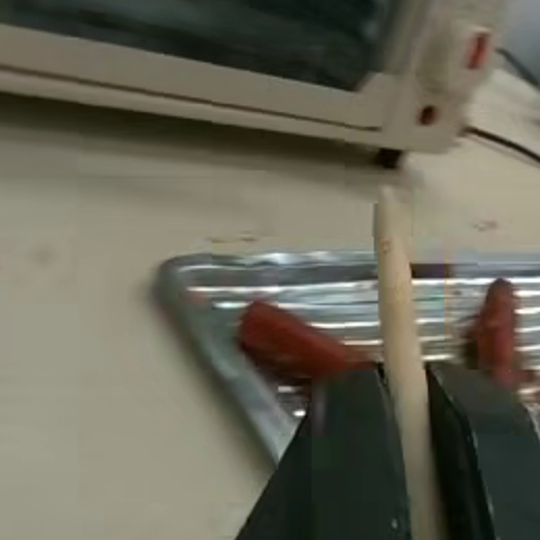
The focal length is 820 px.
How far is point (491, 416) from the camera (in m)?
0.078
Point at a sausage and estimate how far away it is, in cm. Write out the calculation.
Position in the image: (277, 337)
Edge pixels: (285, 377), (313, 328)
Size in pixels = sqrt((313 - 285)^2 + (377 - 328)^2) = 56 px
True size ≈ 1.9 cm
Depth = focal length * true size / size in pixels = 820 * 1.9 / 56 = 27.8 cm
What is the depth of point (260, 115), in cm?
41.0
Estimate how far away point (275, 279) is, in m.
0.315
